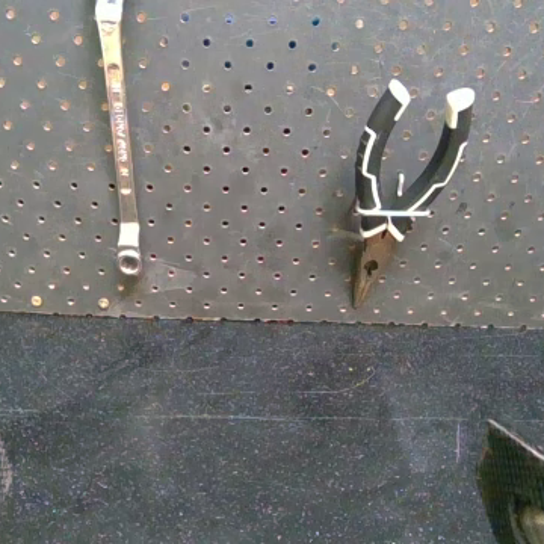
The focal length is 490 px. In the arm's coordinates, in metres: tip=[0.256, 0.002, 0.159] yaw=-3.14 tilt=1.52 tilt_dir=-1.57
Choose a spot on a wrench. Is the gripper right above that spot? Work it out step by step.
Wrench: at (117, 144)
Going straight down, the gripper lands: below the image
Error right in the image ≈ -0.087 m
Error up in the image ≈ 0.236 m
Image right, in the arm's axes = (cos(yaw), sin(yaw)) = (cos(-3.14), sin(-3.14)) = (-1.000, -0.002)
Image up, in the arm's axes = (-sin(yaw), cos(yaw)) = (0.002, -1.000)
Move = error right × image right + error up × image up = -0.087 × (-1.000, -0.002) + 0.236 × (0.002, -1.000) = (0.087, -0.236) m
Target = tip + move = (0.256, 0.002) + (0.087, -0.236) = (0.343, -0.234) m
Length of the move = √(0.087² + (-0.236)²) = 0.252 m
Lined up (within 0.02 m)? 0.252 ≥ 0.02, so no
